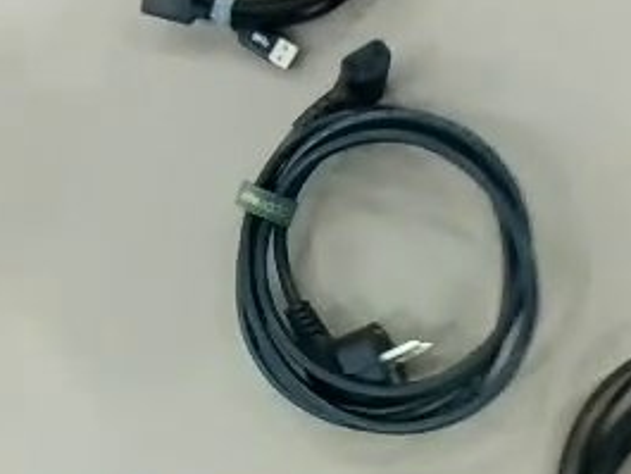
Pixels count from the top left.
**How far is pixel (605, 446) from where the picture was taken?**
339 mm

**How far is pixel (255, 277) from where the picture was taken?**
396 mm

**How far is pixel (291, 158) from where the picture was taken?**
395 mm

